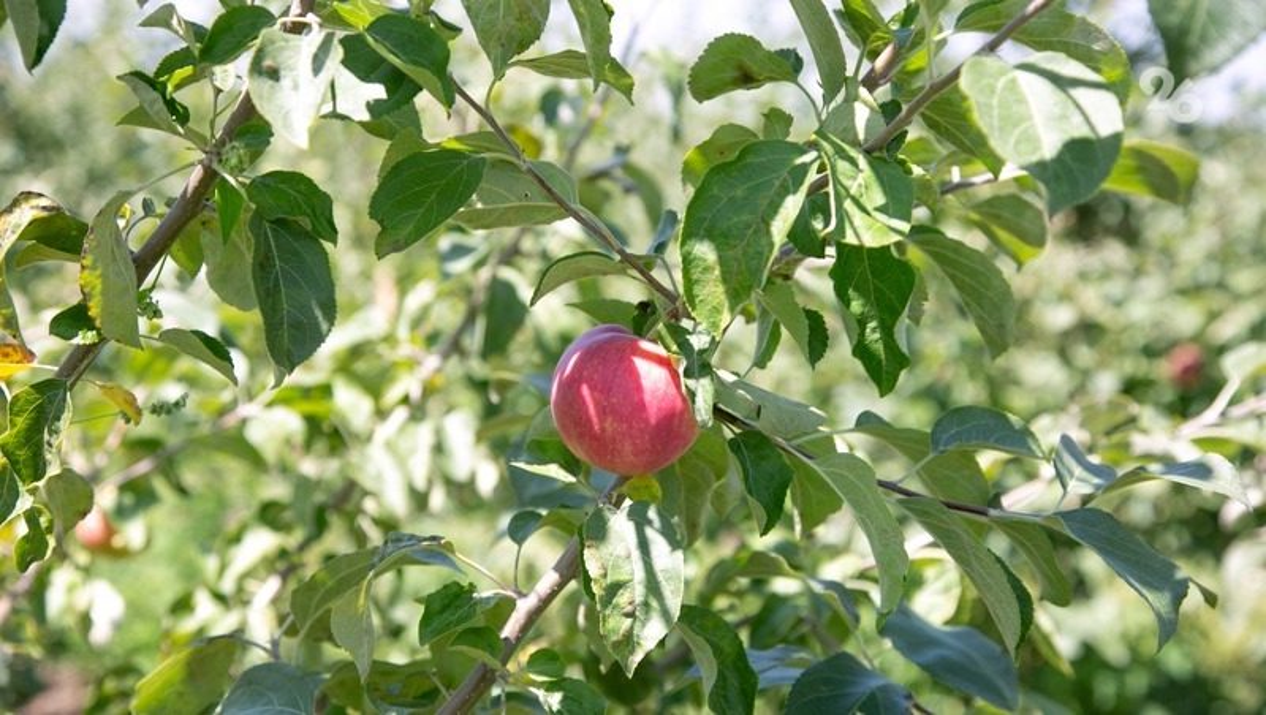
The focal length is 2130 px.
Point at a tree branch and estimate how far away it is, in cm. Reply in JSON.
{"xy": [570, 206], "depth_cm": 106.2}
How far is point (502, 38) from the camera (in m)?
0.99
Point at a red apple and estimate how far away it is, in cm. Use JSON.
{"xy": [621, 402], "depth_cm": 104.6}
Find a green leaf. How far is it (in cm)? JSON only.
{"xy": [739, 226], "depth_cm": 95.7}
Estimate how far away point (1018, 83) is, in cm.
88.6
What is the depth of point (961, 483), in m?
1.17
